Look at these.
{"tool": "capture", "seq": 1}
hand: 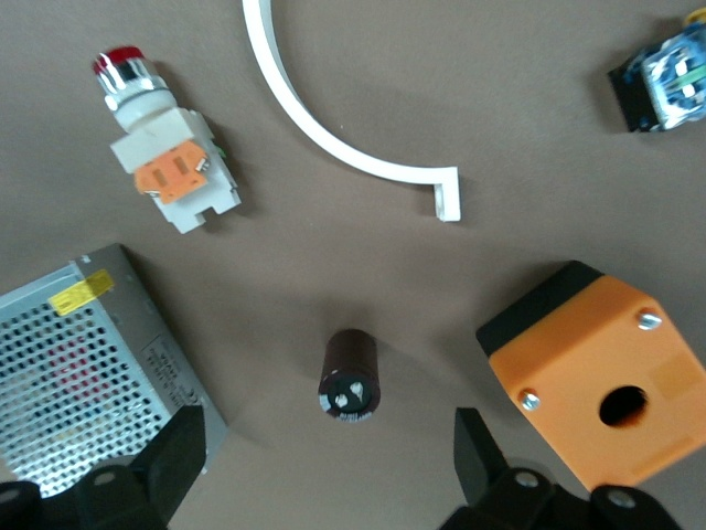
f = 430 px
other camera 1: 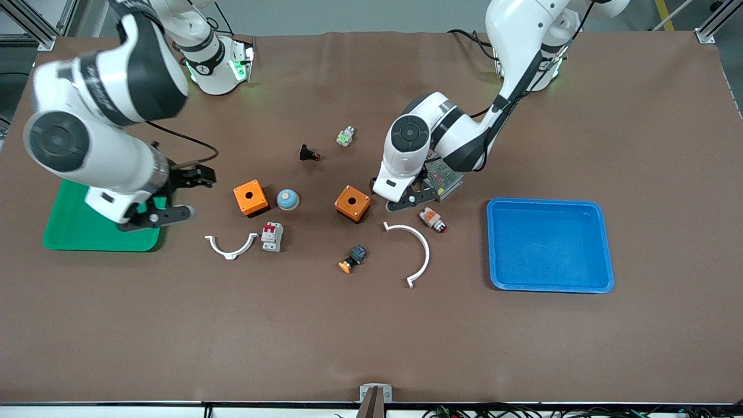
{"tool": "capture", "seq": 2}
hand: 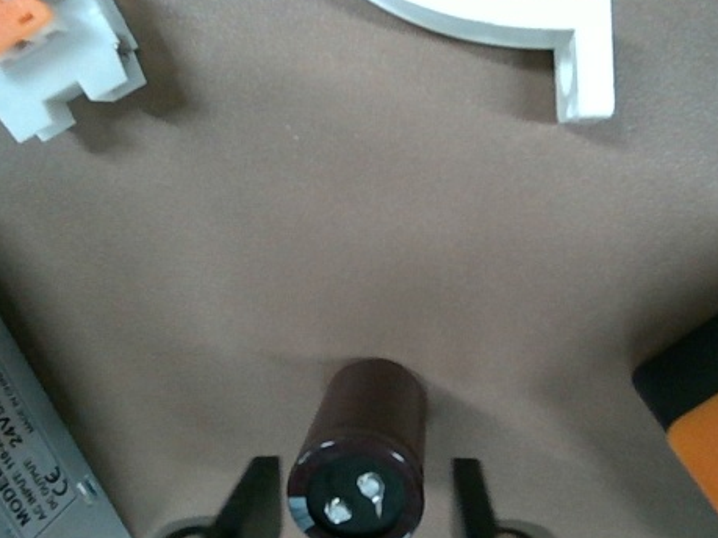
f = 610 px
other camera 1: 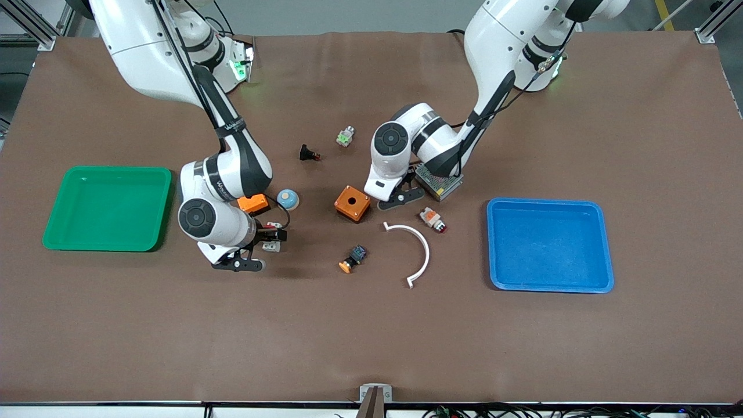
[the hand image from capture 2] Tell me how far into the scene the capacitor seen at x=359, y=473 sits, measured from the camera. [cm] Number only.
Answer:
12.6
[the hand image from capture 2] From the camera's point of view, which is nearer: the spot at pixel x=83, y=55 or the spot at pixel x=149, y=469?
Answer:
spot at pixel x=83, y=55
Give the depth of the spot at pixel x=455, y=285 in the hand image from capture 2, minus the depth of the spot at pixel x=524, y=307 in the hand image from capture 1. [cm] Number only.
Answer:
-6.4
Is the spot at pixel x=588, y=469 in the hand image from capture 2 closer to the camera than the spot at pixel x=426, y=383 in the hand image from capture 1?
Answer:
Yes
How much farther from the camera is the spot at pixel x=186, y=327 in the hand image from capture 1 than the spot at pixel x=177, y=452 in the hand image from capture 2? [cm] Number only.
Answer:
6.0
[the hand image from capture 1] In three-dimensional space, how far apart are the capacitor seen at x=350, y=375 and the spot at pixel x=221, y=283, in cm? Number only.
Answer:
9.2
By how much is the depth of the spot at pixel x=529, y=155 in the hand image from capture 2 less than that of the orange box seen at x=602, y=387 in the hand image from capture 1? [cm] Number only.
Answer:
3.0
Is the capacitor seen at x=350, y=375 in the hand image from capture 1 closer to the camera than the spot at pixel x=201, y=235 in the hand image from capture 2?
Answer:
No
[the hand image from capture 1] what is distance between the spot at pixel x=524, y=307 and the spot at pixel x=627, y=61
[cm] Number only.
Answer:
12.6
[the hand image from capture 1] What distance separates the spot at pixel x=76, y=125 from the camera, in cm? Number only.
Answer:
21.6
